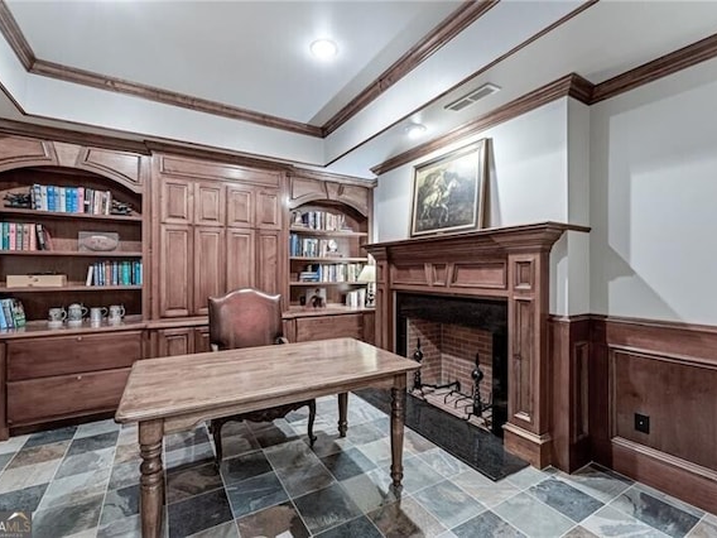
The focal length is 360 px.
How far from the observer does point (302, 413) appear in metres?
3.25

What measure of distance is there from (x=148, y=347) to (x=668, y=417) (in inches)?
153

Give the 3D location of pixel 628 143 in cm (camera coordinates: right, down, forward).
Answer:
(170, -79, 229)

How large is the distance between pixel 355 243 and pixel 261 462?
3.18m

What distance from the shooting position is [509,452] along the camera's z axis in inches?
98.8

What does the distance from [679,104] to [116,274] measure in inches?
176

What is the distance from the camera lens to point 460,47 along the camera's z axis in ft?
7.33

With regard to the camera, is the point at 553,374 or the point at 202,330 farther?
the point at 202,330

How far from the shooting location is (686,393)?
2041 millimetres

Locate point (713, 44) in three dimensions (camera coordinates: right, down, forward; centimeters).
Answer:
(187, -118, 190)

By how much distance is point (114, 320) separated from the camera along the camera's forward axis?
338 centimetres

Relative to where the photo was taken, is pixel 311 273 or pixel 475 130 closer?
pixel 475 130

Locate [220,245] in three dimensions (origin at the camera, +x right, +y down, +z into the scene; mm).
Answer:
(-1427, -242, 3715)

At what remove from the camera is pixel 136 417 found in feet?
4.41

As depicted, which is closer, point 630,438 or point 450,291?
point 630,438

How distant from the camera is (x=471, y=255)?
9.36ft

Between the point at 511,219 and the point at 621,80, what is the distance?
1.05 m

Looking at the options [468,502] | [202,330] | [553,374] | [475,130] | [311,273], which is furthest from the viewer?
[311,273]

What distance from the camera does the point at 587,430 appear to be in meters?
2.42

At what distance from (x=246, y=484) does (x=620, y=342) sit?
2.48m

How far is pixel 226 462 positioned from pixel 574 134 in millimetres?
3167

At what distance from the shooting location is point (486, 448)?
256 cm

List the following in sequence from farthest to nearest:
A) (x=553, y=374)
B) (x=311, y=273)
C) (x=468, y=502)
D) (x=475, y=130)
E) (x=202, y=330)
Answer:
1. (x=311, y=273)
2. (x=202, y=330)
3. (x=475, y=130)
4. (x=553, y=374)
5. (x=468, y=502)
